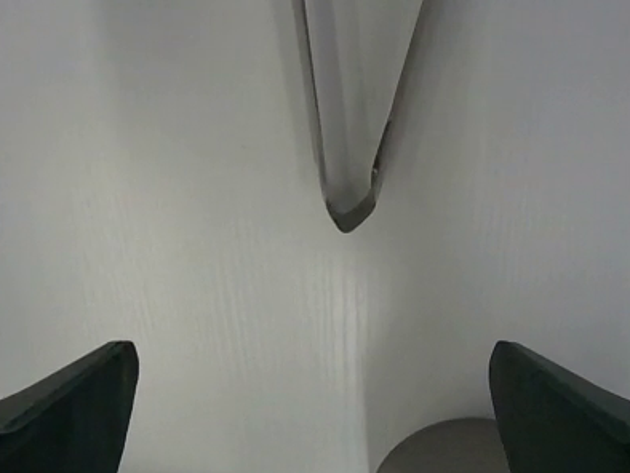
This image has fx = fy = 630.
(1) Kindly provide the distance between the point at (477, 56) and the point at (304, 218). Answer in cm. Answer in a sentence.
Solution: The direct distance between the point at (477, 56) and the point at (304, 218) works out to 10.2 centimeters.
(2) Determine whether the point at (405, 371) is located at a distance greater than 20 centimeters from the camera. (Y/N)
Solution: Y
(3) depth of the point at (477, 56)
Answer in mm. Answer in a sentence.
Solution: The z-distance from the camera to the point at (477, 56) is 268 millimeters.
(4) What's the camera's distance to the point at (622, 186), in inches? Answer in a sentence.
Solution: The point at (622, 186) sits 11.2 inches from the camera.
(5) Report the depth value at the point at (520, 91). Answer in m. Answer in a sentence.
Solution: From the viewpoint of this photo, the point at (520, 91) is 0.273 meters away.
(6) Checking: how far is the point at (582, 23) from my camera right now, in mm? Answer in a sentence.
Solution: The distance between the lens and the point at (582, 23) is 264 millimeters.
